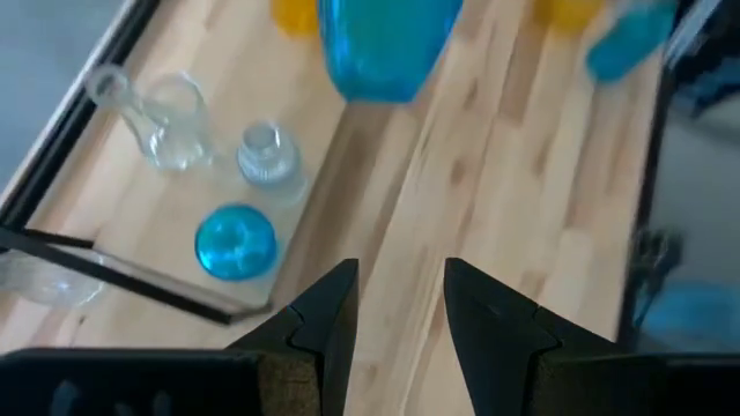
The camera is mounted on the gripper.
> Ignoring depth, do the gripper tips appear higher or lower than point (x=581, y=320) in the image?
The gripper tips are higher in the image.
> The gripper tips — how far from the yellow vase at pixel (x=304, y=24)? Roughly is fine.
0.44 metres from the fingertips.
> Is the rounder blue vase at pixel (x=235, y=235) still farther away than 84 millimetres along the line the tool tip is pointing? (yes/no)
yes
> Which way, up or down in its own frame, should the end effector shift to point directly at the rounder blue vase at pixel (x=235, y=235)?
Move the gripper down.
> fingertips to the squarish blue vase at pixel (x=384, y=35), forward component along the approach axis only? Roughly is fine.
That'd be 0.09 metres.
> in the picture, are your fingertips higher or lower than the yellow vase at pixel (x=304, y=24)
The fingertips are lower in the picture.
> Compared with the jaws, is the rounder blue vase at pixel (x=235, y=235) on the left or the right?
Left, as far as I can tell.
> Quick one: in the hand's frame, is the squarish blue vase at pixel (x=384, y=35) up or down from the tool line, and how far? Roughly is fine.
It's 0.07 metres up.
